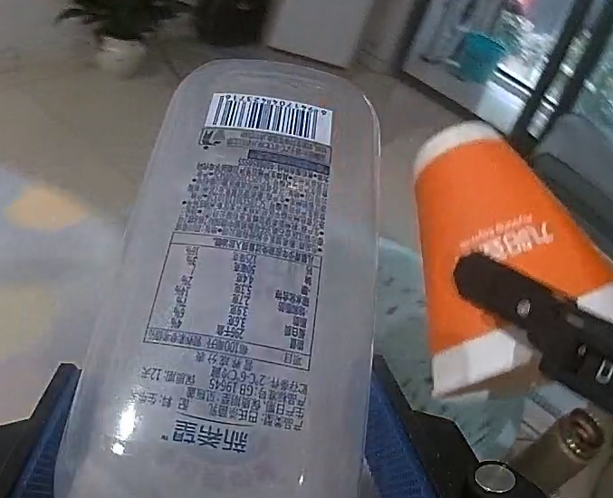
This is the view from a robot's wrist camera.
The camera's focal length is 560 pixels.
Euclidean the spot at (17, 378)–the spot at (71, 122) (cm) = 164
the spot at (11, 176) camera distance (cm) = 30
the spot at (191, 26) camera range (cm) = 246
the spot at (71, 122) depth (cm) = 165
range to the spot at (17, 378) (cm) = 21
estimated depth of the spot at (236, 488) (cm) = 9
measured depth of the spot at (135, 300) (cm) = 10
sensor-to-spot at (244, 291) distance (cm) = 10
